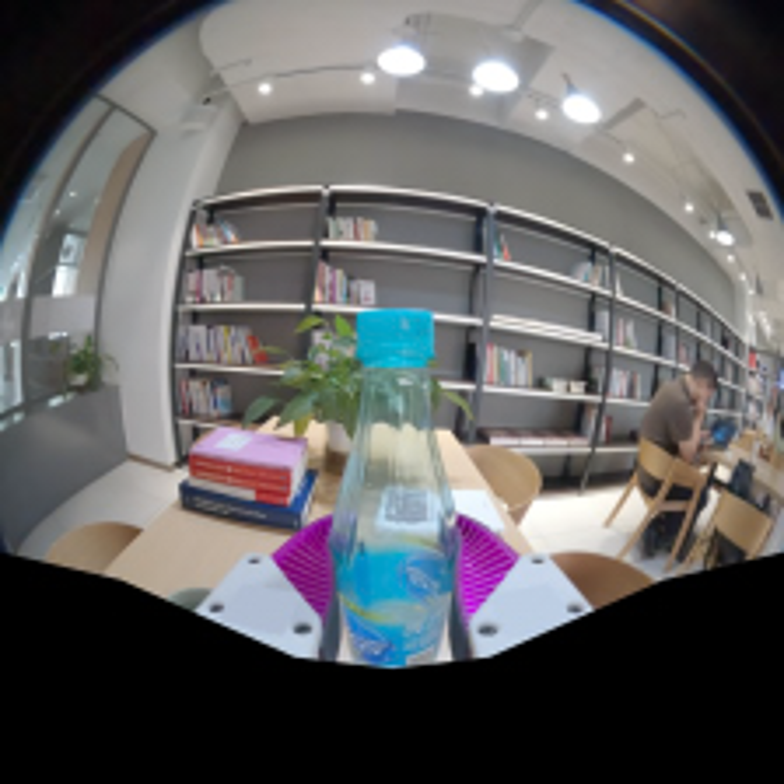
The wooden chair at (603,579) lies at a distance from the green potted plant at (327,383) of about 70.4 centimetres.
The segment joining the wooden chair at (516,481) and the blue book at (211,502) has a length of 87.4 centimetres.
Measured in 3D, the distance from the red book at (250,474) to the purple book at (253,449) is 5.9 centimetres.
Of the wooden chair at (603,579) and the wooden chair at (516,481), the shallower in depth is the wooden chair at (603,579).
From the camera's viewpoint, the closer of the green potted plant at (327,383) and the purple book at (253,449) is the purple book.
